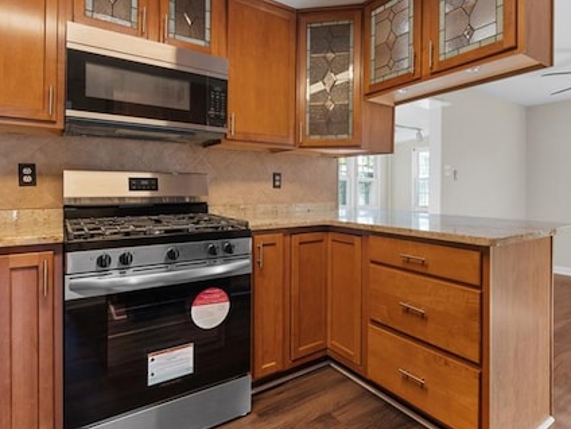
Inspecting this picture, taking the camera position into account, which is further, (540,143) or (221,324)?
(540,143)

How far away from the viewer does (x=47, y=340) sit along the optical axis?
1379 mm

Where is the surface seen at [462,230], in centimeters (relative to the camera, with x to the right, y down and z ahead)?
(79, 6, 158)

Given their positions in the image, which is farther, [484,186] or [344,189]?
[344,189]

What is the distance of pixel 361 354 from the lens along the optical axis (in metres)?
2.03

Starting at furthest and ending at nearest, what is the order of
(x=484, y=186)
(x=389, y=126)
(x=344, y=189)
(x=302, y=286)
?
(x=344, y=189) > (x=484, y=186) > (x=389, y=126) > (x=302, y=286)

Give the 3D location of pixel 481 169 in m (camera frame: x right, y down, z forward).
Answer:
(2.61, -0.61, 4.65)

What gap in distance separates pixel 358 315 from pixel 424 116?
4.04 metres

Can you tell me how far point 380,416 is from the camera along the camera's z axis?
6.01 feet

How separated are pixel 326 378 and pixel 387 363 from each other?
0.46m

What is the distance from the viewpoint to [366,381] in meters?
2.09

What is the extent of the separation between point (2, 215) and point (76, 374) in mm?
872

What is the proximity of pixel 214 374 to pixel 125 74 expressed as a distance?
1.49 metres

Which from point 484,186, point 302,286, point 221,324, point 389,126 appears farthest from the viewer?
point 484,186

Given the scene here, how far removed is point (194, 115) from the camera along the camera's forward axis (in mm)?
1833

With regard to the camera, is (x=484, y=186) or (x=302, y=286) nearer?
(x=302, y=286)

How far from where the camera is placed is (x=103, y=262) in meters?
1.38

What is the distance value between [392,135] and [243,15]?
51.0 inches

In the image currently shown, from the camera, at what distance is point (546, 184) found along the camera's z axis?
16.7ft

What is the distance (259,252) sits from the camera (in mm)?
1903

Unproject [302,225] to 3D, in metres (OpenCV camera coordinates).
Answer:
(0.10, 0.06, 2.06)

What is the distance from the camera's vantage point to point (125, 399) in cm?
150

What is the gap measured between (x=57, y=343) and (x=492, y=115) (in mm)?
5299
